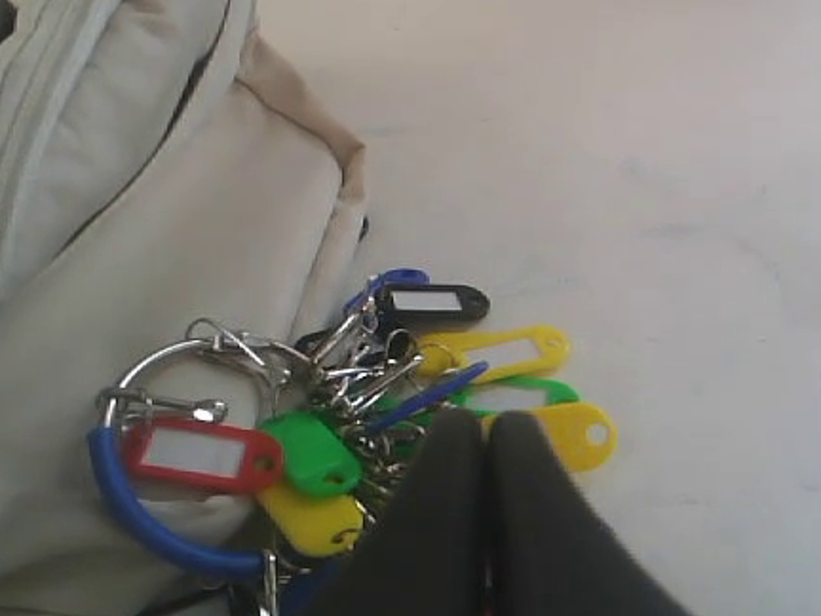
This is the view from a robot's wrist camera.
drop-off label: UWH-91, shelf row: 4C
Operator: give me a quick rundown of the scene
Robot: A bunch of colourful plastic tags with metal clips hangs off a large ring, lying on a pale surface. A beige fabric bag takes up the left side. The dark gripper fingers come in from the bottom and overlap part of the bunch.
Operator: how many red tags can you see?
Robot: There is one red tag.
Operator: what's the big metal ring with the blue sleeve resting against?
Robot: the beige fabric bag
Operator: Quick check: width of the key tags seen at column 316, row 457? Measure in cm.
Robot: 2.0cm.
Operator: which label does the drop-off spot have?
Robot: UWH-91
